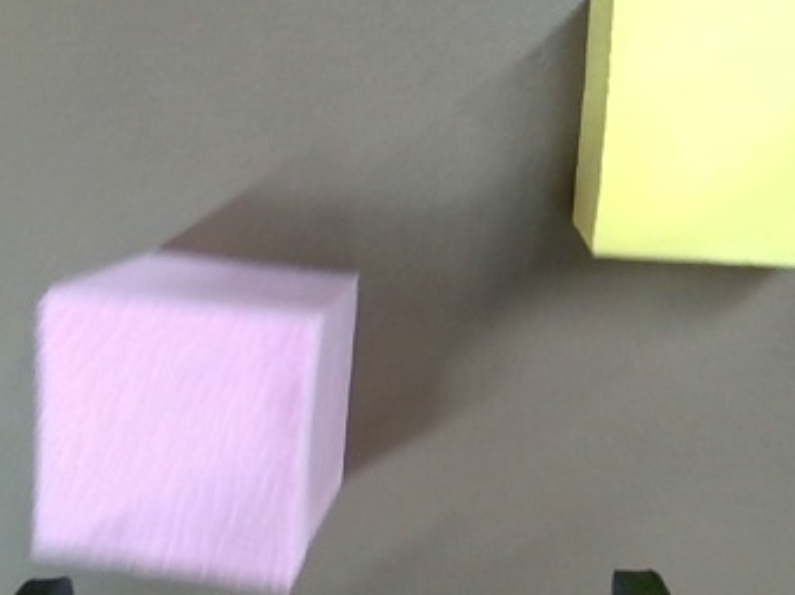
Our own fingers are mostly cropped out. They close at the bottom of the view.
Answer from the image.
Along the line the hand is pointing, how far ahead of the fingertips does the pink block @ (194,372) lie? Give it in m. Roughly 0.030 m ahead of the tips.
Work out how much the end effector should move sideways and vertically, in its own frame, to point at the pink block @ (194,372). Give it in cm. In the gripper's frame, pointing the fingers straight at the pink block @ (194,372) calls for a shift of 3.3 cm to the left and 3.3 cm up.
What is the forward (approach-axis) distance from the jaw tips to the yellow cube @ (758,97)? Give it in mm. Approximately 26 mm.
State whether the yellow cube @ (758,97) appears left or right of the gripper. Confirmed: right.
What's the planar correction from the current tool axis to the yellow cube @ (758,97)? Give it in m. It's 0.081 m to the right and 0.089 m up.
